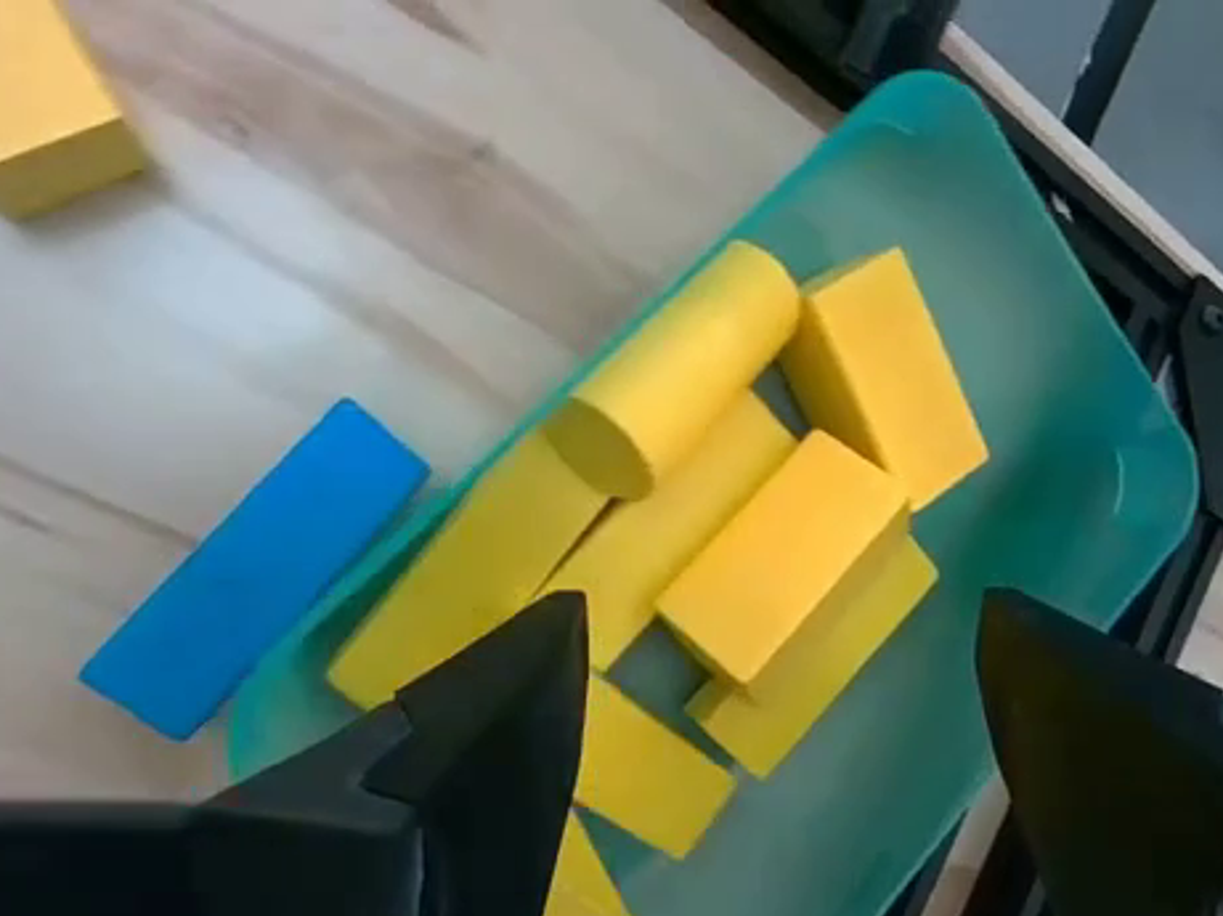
Question: check: width of the blue block < 5.7 cm? (Y/N)
Answer: Y.

Question: Which sits further from the lens, the blue block or the green tray?
Answer: The green tray.

Question: How long do you think the blue block is (centimeters)?
Answer: 7.5 cm.

